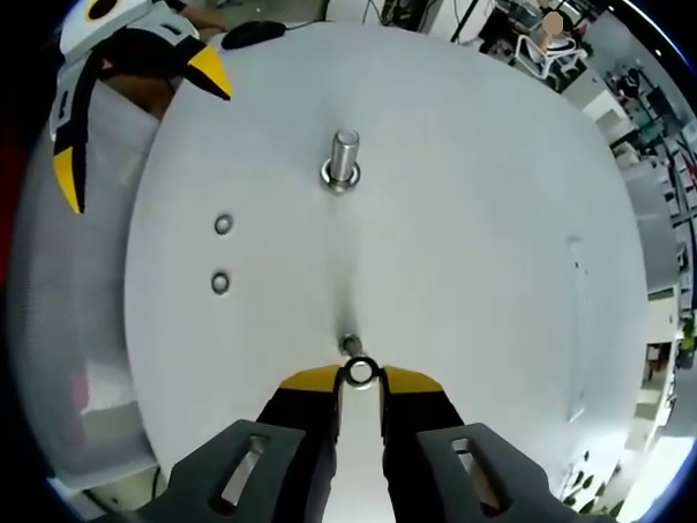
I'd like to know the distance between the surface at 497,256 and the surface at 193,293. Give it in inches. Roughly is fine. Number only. 12
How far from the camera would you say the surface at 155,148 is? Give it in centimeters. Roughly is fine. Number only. 21
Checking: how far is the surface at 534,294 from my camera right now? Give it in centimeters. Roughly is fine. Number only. 23
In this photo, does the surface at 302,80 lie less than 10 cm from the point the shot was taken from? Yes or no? No
